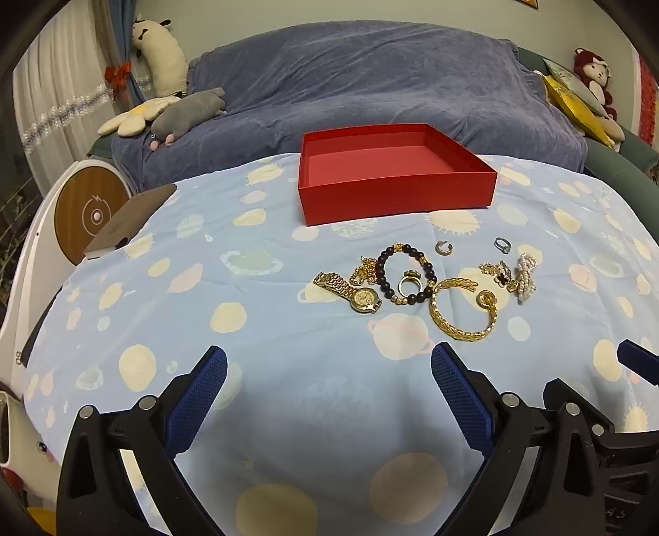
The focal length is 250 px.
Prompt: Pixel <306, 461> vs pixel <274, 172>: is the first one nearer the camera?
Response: Yes

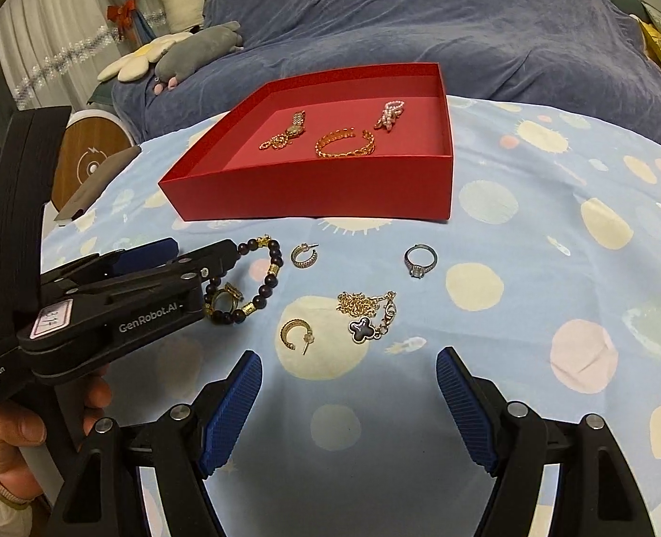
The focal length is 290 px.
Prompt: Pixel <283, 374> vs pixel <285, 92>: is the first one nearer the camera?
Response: Yes

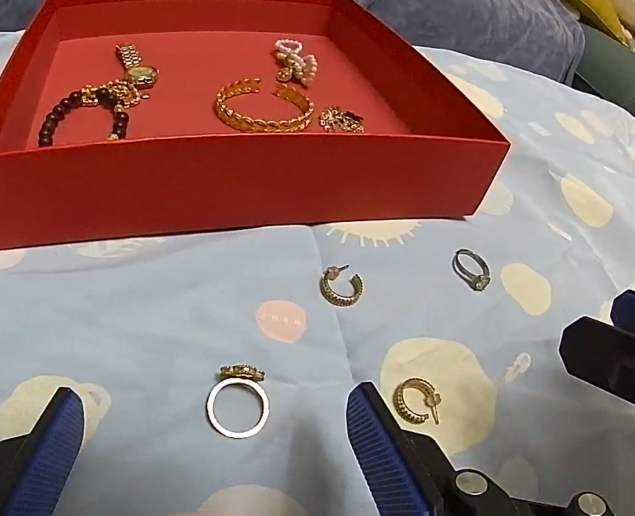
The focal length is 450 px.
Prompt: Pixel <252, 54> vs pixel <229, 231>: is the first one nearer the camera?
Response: No

